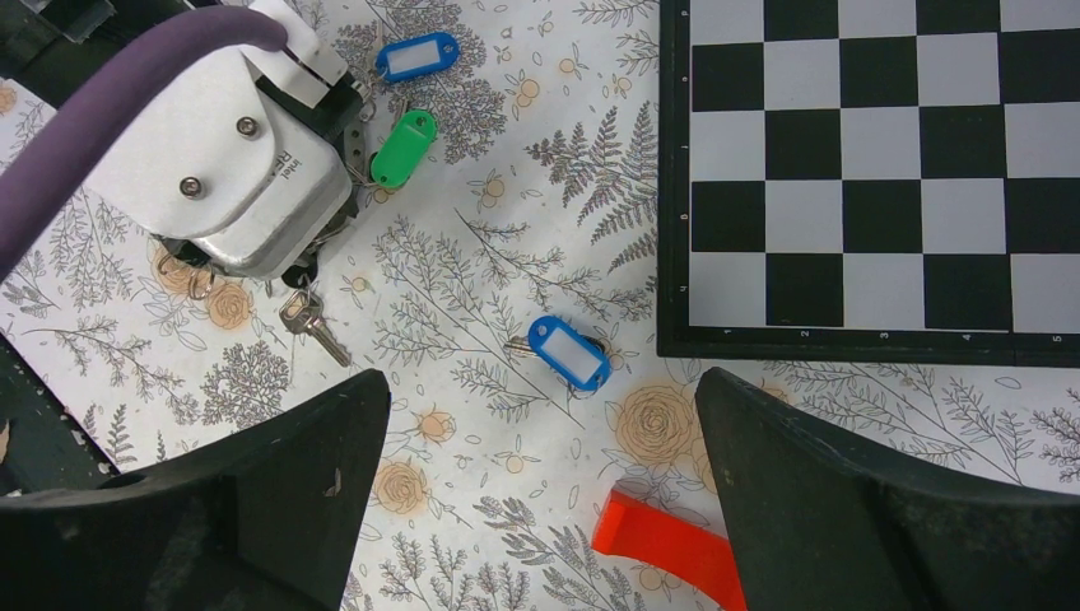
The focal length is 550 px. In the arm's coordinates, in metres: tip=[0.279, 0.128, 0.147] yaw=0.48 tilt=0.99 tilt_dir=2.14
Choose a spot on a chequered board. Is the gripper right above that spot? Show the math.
Chequered board: pixel (879, 232)
Going straight down, the gripper lands at: (580, 376)
Offset right in the picture ≈ 0.142 m
Offset up in the picture ≈ 0.068 m
Picture right, in the arm's axes = (cos(yaw), sin(yaw)) = (cos(0.48), sin(0.48)) = (0.887, 0.462)
Picture up, in the arm's axes = (-sin(yaw), cos(yaw)) = (-0.462, 0.887)
Move = offset right × picture right + offset up × picture up = 0.142 × (0.887, 0.462) + 0.068 × (-0.462, 0.887) = (0.095, 0.126) m
Goal = tip + move = (0.279, 0.128) + (0.095, 0.126) = (0.374, 0.254) m
Length of the move = √(0.095² + 0.126²) = 0.158 m
Lined up (within 0.02 m)? 0.158 ≥ 0.02, so no
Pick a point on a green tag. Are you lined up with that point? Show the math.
Green tag: pixel (399, 158)
Going straight down, the gripper lands at: (580, 376)
Offset right in the picture ≈ -0.101 m
Offset up in the picture ≈ 0.122 m
Picture right, in the arm's axes = (cos(yaw), sin(yaw)) = (cos(0.48), sin(0.48)) = (0.887, 0.462)
Picture up, in the arm's axes = (-sin(yaw), cos(yaw)) = (-0.462, 0.887)
Move = offset right × picture right + offset up × picture up = -0.101 × (0.887, 0.462) + 0.122 × (-0.462, 0.887) = (-0.146, 0.062) m
Goal = tip + move = (0.279, 0.128) + (-0.146, 0.062) = (0.133, 0.190) m
Length of the move = √((-0.146)² + 0.062²) = 0.159 m
Lined up (within 0.02 m)? 0.159 ≥ 0.02, so no
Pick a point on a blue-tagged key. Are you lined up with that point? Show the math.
Blue-tagged key: pixel (418, 56)
Going straight down, the gripper lands at: (580, 376)
Offset right in the picture ≈ -0.091 m
Offset up in the picture ≈ 0.183 m
Picture right, in the arm's axes = (cos(yaw), sin(yaw)) = (cos(0.48), sin(0.48)) = (0.887, 0.462)
Picture up, in the arm's axes = (-sin(yaw), cos(yaw)) = (-0.462, 0.887)
Move = offset right × picture right + offset up × picture up = -0.091 × (0.887, 0.462) + 0.183 × (-0.462, 0.887) = (-0.165, 0.120) m
Goal = tip + move = (0.279, 0.128) + (-0.165, 0.120) = (0.114, 0.248) m
Length of the move = √((-0.165)² + 0.120²) = 0.204 m
Lined up (within 0.02 m)? 0.204 ≥ 0.02, so no
